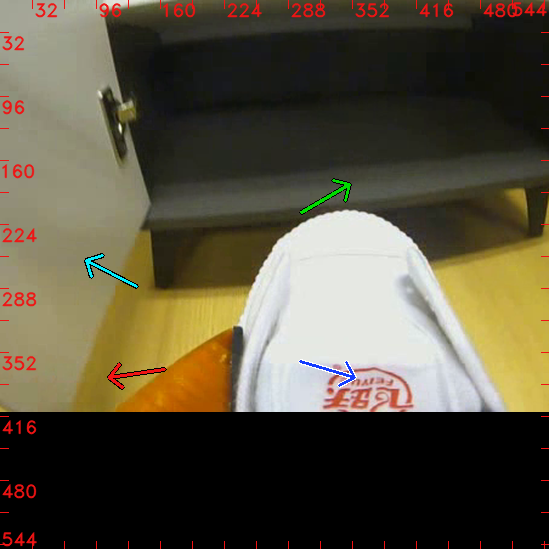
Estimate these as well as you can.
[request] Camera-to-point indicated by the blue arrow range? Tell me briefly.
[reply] It's 9.4 centimetres away.
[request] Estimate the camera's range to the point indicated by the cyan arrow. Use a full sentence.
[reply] The camera is 22.4 centimetres from the point indicated by the cyan arrow.
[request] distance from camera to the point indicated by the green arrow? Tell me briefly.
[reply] Its depth is about 34.3 centimetres.
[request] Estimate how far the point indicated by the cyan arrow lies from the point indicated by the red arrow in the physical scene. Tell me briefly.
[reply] About 17.1 centimetres apart.
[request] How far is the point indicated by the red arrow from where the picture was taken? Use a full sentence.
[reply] The point indicated by the red arrow sits about 30.9 centimetres away.
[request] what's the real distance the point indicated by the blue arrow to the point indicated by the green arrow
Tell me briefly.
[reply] Straight line: 26.4 centimetres.
